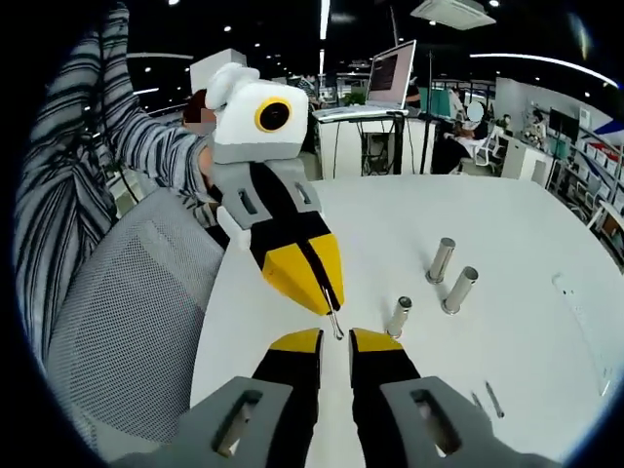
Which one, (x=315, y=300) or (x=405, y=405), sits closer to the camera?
(x=405, y=405)

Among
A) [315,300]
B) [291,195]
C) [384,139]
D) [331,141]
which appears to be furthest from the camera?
[384,139]

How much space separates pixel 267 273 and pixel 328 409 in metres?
0.144

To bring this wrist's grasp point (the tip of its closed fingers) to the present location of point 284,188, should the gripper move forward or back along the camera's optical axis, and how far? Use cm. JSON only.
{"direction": "forward", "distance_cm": 3.0}

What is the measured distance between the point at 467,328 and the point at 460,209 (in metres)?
0.295

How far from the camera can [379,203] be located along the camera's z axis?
41.9 cm

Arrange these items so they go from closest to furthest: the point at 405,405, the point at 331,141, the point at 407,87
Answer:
the point at 405,405, the point at 407,87, the point at 331,141

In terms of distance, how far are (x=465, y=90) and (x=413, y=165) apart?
402.7cm

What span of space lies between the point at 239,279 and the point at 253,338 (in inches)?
4.04

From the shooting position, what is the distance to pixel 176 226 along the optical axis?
0.267 m

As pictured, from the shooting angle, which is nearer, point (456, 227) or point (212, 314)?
point (212, 314)

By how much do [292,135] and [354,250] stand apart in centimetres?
20.5

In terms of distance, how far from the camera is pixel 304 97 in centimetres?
12.6

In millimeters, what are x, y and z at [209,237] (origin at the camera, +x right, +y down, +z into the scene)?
(-203, -2, 323)

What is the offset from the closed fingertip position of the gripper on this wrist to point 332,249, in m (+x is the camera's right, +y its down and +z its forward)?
(0.002, -0.055, 0.009)

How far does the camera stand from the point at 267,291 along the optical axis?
0.863ft

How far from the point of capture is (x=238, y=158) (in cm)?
13.9

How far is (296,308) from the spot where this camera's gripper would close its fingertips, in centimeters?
12.2

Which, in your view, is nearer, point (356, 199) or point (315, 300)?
point (315, 300)

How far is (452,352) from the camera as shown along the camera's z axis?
0.551 feet

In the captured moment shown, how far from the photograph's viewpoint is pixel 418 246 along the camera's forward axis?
30.7cm

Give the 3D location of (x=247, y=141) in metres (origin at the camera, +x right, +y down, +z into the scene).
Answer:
(-0.056, -0.070, 0.131)

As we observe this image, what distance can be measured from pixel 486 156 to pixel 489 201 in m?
2.285

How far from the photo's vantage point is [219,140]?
0.119 metres

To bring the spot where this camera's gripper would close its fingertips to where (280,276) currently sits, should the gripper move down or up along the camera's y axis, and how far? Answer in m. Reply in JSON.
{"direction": "up", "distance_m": 0.040}

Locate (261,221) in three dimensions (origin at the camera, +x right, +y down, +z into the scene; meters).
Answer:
(-0.039, -0.010, 0.125)

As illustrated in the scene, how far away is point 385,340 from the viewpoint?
88 millimetres
